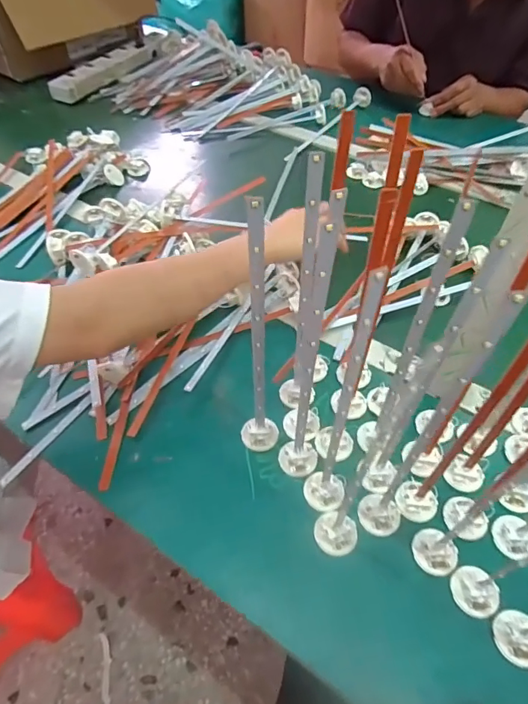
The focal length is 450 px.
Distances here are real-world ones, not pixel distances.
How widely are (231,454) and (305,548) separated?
0.390 feet

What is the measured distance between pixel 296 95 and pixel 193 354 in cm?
67.3

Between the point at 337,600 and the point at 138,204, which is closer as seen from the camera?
the point at 337,600

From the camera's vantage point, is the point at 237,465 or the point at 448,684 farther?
the point at 237,465

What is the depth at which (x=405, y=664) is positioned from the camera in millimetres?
354

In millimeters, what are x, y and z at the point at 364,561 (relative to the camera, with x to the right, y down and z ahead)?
(90, 188, 401)

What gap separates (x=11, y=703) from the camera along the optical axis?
0.890 metres

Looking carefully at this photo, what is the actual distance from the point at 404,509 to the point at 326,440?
0.098m

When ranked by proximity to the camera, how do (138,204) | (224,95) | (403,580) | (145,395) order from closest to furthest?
1. (403,580)
2. (145,395)
3. (138,204)
4. (224,95)

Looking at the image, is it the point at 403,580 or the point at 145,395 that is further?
the point at 145,395

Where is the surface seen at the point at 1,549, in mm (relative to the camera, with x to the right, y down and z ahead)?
(-396, 297, 672)

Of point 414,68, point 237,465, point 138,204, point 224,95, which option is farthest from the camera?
point 224,95

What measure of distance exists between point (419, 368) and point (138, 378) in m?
0.318

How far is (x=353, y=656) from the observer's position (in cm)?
36.3

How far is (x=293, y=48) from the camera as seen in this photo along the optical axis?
6.417 feet

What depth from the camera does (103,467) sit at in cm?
45.7

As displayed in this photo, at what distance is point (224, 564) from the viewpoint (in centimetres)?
40.1

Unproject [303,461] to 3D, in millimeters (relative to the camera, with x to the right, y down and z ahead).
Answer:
(40, 110, 451)

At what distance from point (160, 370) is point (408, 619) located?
0.351 metres

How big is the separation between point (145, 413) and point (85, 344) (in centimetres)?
14.4

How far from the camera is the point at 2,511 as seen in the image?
0.661 meters

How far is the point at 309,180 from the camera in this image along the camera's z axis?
0.922m

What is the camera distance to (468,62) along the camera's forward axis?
3.251 feet
